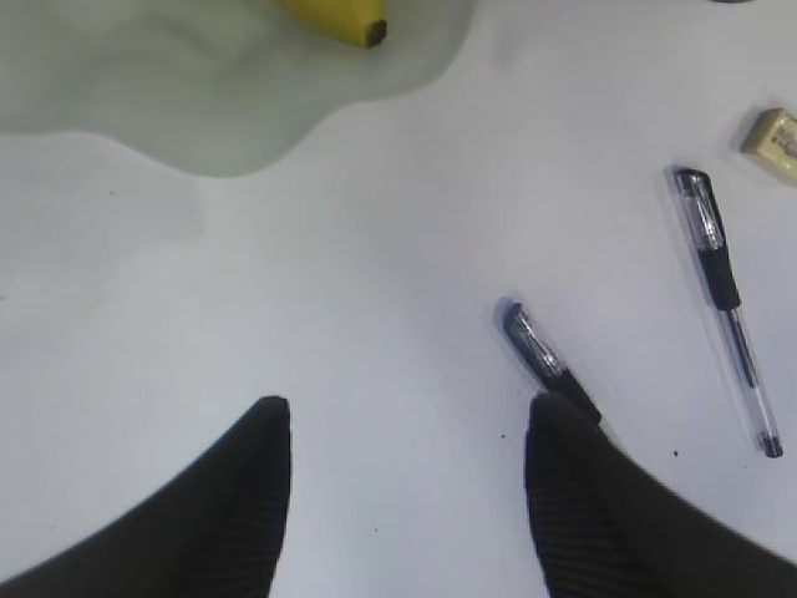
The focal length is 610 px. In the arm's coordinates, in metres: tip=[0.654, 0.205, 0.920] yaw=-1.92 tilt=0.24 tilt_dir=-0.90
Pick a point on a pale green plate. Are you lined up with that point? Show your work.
Pale green plate: at (187, 100)
Spot straight below the gripper: (364, 298)
Gap right in the picture ~ -0.067 m
Gap up in the picture ~ 0.079 m
Picture right, in the arm's axes = (cos(yaw), sin(yaw)) = (cos(-1.92), sin(-1.92)) = (-0.342, -0.940)
Picture up, in the arm's axes = (-sin(yaw), cos(yaw)) = (0.940, -0.342)
Move = gap right * picture right + gap up * picture up = -0.067 * (-0.342, -0.940) + 0.079 * (0.940, -0.342) = (0.097, 0.036) m
Goal = tip + move = (0.654, 0.205) + (0.097, 0.036) = (0.751, 0.241) m
Distance to move = sqrt(0.097**2 + 0.036**2) = 0.103 m
Lined up (within 0.02 m)? 0.103 >= 0.02, so no
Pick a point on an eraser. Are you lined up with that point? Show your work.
Eraser: at (775, 138)
Spot straight below the gripper: (364, 298)
Gap right in the picture ~ 0.175 m
Gap up in the picture ~ 0.069 m
Picture right, in the arm's axes = (cos(yaw), sin(yaw)) = (cos(-1.92), sin(-1.92)) = (-0.342, -0.940)
Picture up, in the arm's axes = (-sin(yaw), cos(yaw)) = (0.940, -0.342)
Move = gap right * picture right + gap up * picture up = 0.175 * (-0.342, -0.940) + 0.069 * (0.940, -0.342) = (0.005, -0.188) m
Goal = tip + move = (0.654, 0.205) + (0.005, -0.188) = (0.659, 0.017) m
Distance to move = sqrt(0.005**2 + (-0.188)**2) = 0.188 m
Lined up (within 0.02 m)? 0.188 >= 0.02, so no
